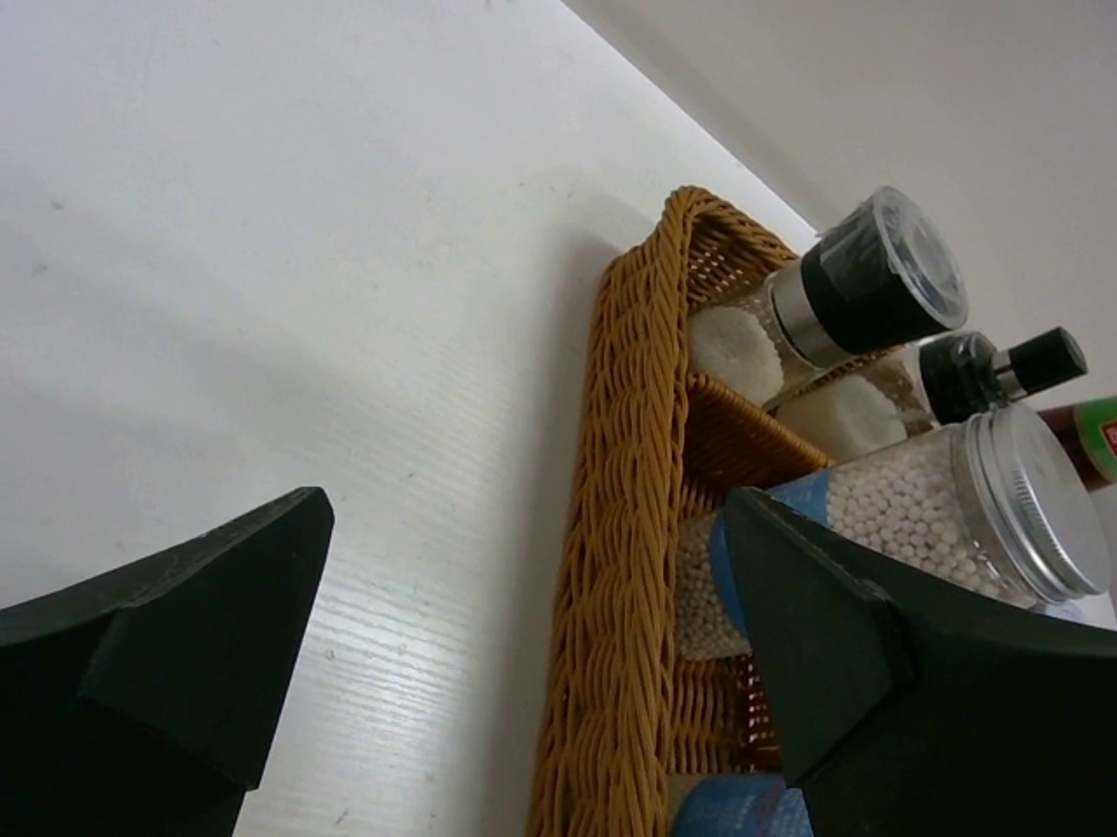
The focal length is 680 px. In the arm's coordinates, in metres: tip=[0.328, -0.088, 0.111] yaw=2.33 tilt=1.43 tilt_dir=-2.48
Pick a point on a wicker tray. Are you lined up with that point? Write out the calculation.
Wicker tray: pixel (634, 715)
Going straight down, the gripper lands at: (344, 601)
Error right in the picture ≈ 0.070 m
Error up in the picture ≈ -0.034 m
Picture right, in the arm's axes = (cos(yaw), sin(yaw)) = (cos(2.33), sin(2.33)) = (-0.688, 0.725)
Picture up, in the arm's axes = (-sin(yaw), cos(yaw)) = (-0.725, -0.688)
Move = error right × picture right + error up × picture up = 0.070 × (-0.688, 0.725) + (-0.034) × (-0.725, -0.688) = (-0.024, 0.074) m
Goal = tip + move = (0.328, -0.088) + (-0.024, 0.074) = (0.304, -0.014) m
Distance to move = √((-0.024)² + 0.074²) = 0.078 m
Lined up (within 0.02 m)? 0.078 ≥ 0.02, so no
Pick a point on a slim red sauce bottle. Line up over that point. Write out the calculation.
Slim red sauce bottle: pixel (1084, 426)
Going straight down, the gripper lands at: (344, 601)
Error right in the picture ≈ 0.291 m
Error up in the picture ≈ 0.100 m
Picture right, in the arm's axes = (cos(yaw), sin(yaw)) = (cos(2.33), sin(2.33)) = (-0.688, 0.725)
Picture up, in the arm's axes = (-sin(yaw), cos(yaw)) = (-0.725, -0.688)
Move = error right × picture right + error up × picture up = 0.291 × (-0.688, 0.725) + 0.100 × (-0.725, -0.688) = (-0.273, 0.142) m
Goal = tip + move = (0.328, -0.088) + (-0.273, 0.142) = (0.055, 0.054) m
Distance to move = √((-0.273)² + 0.142²) = 0.308 m
Lined up already (within 0.02 m)? 0.308 ≥ 0.02, so no
